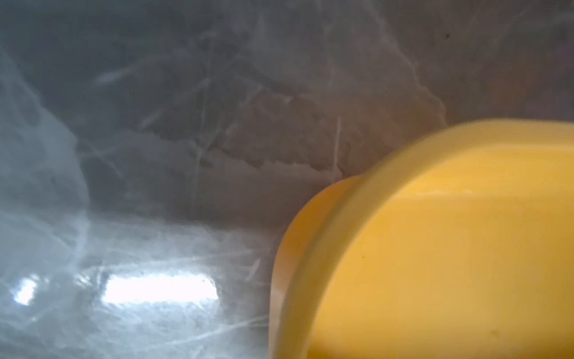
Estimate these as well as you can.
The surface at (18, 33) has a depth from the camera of 8.7 centimetres.
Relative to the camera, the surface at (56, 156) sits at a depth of 9.6 centimetres.
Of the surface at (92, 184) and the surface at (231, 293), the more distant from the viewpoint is the surface at (231, 293).
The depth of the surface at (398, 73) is 13.1 centimetres.
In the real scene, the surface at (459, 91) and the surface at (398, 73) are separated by 3.7 centimetres, point to point.
